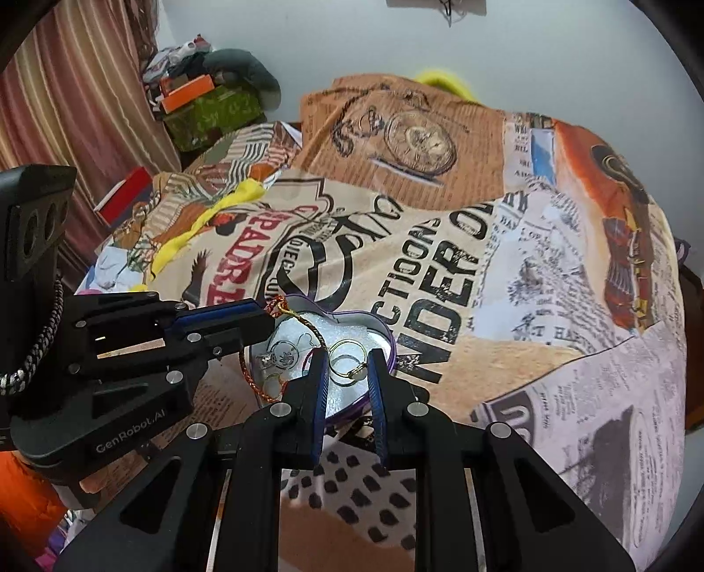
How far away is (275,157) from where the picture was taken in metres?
0.780

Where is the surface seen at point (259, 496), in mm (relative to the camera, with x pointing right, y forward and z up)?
(-19, 47, -47)

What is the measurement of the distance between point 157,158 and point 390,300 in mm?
1780

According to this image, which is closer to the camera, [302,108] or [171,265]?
[171,265]

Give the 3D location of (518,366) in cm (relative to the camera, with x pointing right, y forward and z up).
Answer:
(11.5, 14.7, -5.0)

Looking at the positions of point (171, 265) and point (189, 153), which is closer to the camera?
point (171, 265)

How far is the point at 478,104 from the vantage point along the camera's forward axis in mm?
460

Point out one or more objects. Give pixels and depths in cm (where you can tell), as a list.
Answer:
- newspaper-print bedspread [506, 308]: 18.7 cm
- gold hoop ring [348, 359]

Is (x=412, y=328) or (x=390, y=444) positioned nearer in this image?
(x=390, y=444)

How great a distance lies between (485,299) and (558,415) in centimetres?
11.0

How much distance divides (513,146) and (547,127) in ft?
0.428

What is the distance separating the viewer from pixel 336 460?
143mm

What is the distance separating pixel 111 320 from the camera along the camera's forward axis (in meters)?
0.103

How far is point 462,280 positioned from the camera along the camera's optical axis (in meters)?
0.211

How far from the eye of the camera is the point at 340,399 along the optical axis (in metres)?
0.159

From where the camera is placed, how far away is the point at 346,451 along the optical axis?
0.148 meters

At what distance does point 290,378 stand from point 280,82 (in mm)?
1640

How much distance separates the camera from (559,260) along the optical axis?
210 millimetres
